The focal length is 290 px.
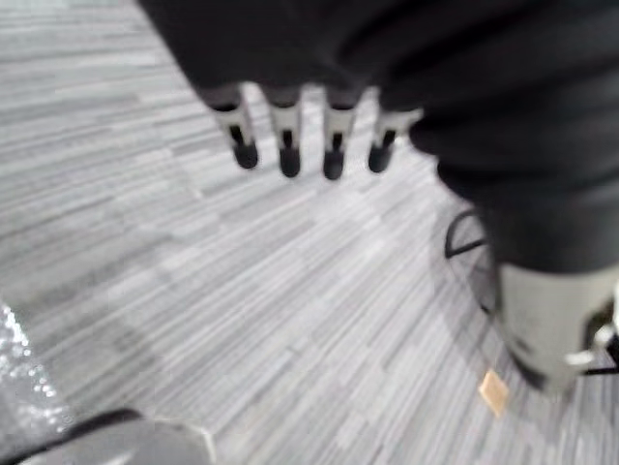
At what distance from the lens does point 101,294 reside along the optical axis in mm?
455

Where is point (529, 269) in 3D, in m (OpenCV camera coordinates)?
(0.050, 0.007, 0.069)

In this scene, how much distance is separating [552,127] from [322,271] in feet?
2.193

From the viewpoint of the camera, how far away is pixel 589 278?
0.207 feet

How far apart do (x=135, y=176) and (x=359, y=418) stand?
2.127ft

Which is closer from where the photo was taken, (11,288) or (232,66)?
(232,66)

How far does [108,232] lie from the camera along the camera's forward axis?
1.633 feet

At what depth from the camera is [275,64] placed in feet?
0.215

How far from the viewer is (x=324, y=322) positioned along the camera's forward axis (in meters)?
0.646

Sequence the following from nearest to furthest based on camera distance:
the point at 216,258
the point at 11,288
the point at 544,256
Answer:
the point at 544,256 → the point at 11,288 → the point at 216,258

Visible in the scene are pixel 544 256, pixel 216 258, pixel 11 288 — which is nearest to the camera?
pixel 544 256

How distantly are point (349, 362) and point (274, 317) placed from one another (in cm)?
19.8

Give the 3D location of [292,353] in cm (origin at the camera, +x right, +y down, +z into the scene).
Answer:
(-5.0, 22.0, 57.7)

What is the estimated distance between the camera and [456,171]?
0.065m

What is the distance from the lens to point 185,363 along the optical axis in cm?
47.4

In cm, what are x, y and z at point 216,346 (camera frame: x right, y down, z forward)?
(-17.7, 18.2, 51.0)

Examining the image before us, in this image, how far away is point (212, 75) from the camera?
72mm

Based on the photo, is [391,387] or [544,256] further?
[391,387]

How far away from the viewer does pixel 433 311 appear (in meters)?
0.858

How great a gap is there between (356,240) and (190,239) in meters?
0.433

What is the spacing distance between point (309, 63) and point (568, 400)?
144.3 centimetres

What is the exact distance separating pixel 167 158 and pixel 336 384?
1.919ft

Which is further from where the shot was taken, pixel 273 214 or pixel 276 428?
pixel 273 214
